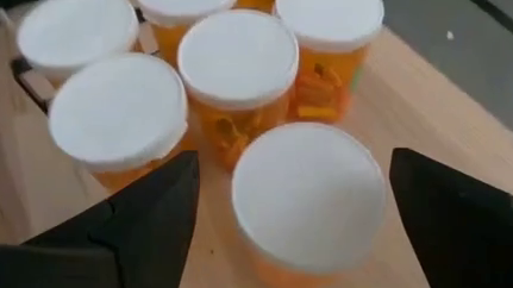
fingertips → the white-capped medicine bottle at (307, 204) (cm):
1.1
